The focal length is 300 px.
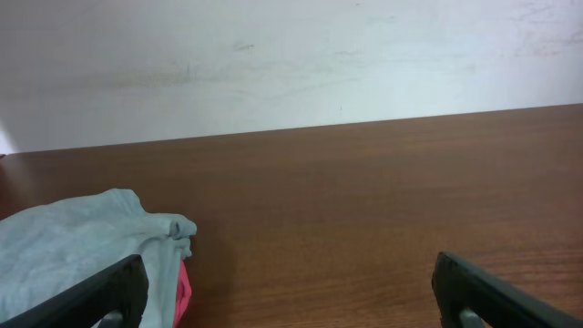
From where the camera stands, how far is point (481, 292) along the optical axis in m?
0.07

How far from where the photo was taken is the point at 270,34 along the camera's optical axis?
53.7 cm

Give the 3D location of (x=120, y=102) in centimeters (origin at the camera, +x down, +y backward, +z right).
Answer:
(-12.2, -57.5, -33.6)

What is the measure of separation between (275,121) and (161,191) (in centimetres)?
26.8

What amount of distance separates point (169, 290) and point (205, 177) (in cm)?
26.4

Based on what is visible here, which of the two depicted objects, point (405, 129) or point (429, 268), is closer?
point (429, 268)

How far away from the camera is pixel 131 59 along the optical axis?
0.54m

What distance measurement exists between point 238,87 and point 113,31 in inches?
9.19

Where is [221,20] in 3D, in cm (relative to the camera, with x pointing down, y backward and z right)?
(-25.4, -52.0, -12.5)

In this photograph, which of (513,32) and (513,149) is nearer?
(513,149)

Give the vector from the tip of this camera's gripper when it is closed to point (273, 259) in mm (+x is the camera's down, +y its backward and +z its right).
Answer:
(69, -225, -19)

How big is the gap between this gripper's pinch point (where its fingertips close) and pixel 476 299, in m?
0.05

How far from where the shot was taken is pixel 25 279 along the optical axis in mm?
199

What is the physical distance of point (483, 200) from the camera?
1.257 feet

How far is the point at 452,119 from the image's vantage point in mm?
613

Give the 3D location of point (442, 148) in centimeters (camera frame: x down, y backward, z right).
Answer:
(-2.9, -51.2, 26.0)

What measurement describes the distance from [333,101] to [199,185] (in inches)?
12.47

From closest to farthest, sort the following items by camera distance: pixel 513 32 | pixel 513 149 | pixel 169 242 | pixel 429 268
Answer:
1. pixel 169 242
2. pixel 429 268
3. pixel 513 149
4. pixel 513 32

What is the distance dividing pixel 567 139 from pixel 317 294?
0.54 meters

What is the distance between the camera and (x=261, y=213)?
15.33 inches

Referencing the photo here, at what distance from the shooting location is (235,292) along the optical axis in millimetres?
287

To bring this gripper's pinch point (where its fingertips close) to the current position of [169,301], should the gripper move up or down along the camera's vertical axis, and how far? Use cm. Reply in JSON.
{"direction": "down", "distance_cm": 7.2}

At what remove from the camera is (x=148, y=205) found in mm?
423

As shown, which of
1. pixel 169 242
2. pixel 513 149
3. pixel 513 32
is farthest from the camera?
pixel 513 32

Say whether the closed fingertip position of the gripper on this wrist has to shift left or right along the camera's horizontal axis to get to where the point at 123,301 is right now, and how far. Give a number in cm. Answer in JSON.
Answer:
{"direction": "left", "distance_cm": 4.7}

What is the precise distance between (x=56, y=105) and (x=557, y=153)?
0.90 meters

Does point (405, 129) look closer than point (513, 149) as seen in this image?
No
